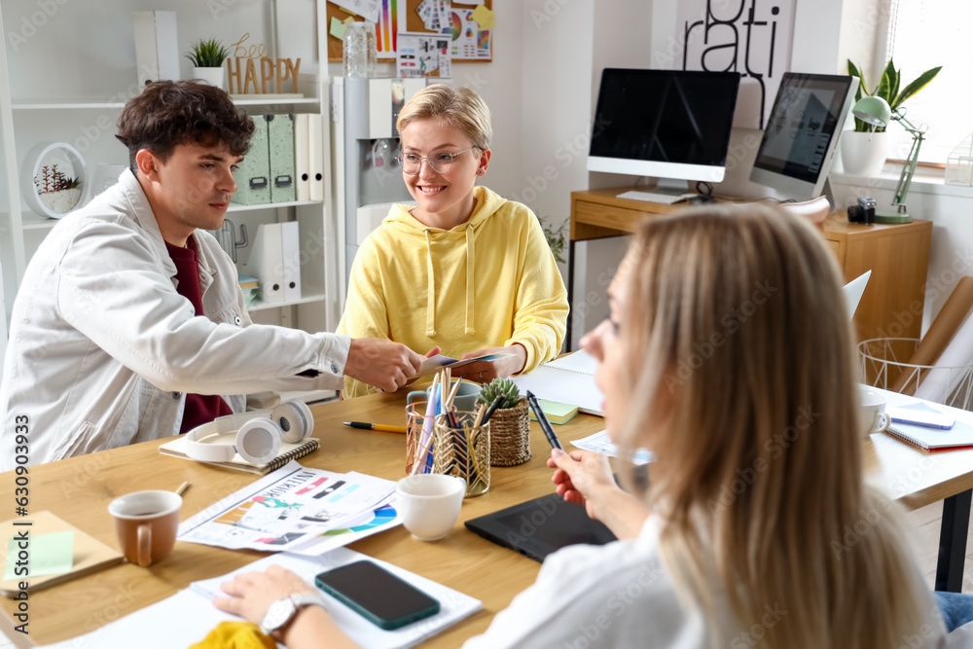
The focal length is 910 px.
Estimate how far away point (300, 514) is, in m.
1.226
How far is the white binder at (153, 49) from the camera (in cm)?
315.0
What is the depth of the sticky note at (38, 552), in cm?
110.7
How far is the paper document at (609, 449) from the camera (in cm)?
150.0
